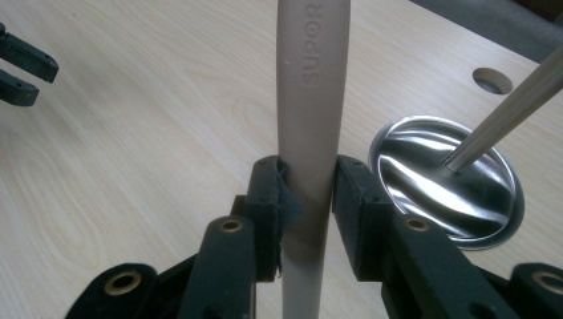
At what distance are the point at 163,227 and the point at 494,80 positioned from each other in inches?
16.34

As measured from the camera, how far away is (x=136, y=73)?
0.329 m

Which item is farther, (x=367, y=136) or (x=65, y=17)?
(x=65, y=17)

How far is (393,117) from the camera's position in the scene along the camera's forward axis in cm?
31.4

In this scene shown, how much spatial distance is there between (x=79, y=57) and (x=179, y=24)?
127 mm

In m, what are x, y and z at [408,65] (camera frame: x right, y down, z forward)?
(0.159, -0.117, 0.360)

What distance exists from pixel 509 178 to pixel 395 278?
10.70 inches

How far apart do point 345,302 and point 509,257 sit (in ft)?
0.485

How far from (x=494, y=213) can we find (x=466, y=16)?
1.779m

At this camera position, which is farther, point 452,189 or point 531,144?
point 531,144

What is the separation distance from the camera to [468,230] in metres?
0.242

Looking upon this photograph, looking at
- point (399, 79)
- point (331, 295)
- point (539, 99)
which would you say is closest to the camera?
point (539, 99)

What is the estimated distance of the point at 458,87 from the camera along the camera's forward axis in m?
0.345

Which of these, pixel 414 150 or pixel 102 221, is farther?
pixel 414 150

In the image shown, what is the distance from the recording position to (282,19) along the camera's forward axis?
3.15 inches

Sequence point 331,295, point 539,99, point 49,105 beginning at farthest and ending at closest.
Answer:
point 49,105, point 331,295, point 539,99

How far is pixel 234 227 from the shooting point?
0.071 meters

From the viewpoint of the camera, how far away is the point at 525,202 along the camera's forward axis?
269mm

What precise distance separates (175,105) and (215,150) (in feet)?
0.244

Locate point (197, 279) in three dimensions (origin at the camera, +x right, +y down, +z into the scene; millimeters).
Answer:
(-15, 22, 53)

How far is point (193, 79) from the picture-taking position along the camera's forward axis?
32.9 centimetres

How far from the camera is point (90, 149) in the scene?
273 millimetres

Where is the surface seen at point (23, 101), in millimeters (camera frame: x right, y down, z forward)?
(-205, -46, 228)
